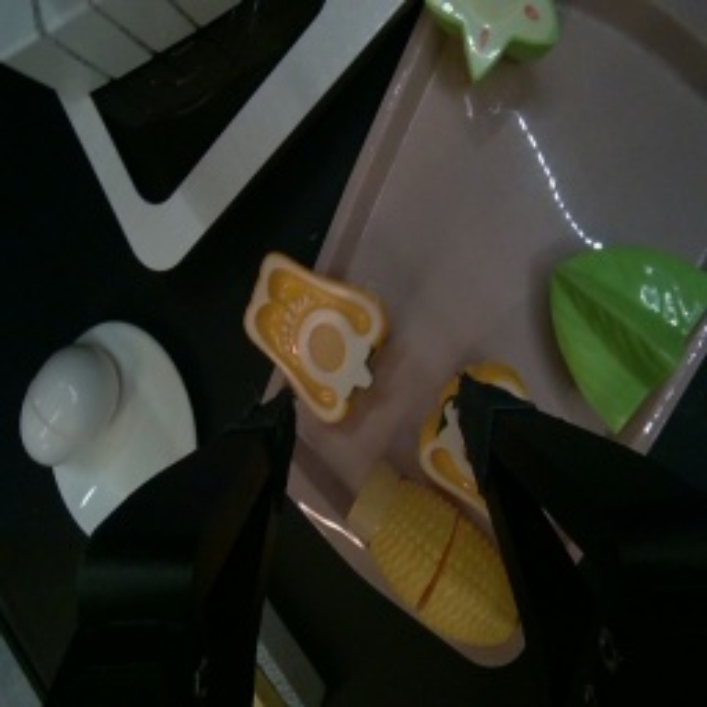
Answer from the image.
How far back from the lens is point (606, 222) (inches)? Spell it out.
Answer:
seven inches
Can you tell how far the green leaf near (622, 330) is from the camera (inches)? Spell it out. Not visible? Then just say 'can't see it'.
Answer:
six inches
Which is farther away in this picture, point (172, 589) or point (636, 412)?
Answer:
point (636, 412)
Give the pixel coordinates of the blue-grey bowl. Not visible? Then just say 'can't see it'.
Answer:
can't see it
